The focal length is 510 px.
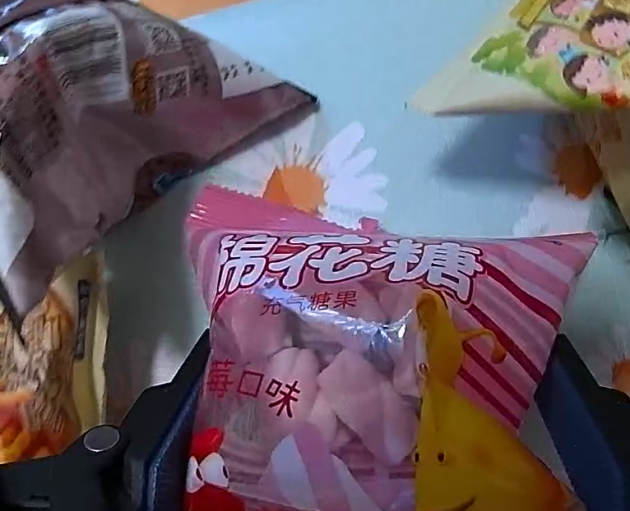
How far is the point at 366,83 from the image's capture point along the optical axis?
17.0 cm

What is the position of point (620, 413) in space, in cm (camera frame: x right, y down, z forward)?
(5.2, 2.9, 7.3)

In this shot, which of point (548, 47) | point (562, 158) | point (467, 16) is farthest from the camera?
point (467, 16)

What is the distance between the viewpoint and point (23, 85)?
105mm

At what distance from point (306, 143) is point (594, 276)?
0.340ft

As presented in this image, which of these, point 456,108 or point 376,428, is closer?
point 376,428

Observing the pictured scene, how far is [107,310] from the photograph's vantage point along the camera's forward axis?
0.161 meters

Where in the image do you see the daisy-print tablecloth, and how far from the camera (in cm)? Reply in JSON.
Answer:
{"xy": [406, 67], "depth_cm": 16.9}

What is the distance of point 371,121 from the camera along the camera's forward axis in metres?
0.166

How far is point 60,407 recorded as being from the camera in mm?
129

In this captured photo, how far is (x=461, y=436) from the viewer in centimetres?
7.3

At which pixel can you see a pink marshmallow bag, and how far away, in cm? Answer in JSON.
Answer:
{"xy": [357, 363], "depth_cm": 7.8}

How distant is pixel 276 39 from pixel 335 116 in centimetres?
4.4

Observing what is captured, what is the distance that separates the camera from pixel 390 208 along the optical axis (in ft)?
0.515

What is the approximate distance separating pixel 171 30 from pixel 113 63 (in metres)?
0.026

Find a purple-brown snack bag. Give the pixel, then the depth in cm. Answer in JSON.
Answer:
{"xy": [77, 100], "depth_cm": 11.9}

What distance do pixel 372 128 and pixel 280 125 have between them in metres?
0.033

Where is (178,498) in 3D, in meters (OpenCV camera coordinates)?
(-0.024, 0.040, 0.075)

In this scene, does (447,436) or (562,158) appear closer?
(447,436)

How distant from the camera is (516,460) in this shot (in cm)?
7.2
